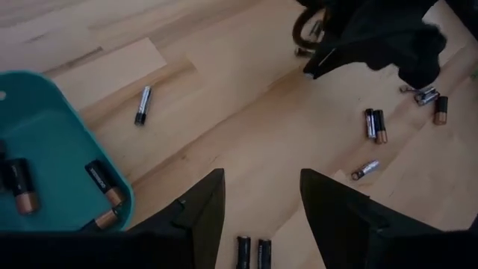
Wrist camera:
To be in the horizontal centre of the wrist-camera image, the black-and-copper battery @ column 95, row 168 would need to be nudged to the right.
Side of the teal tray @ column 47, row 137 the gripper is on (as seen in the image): right
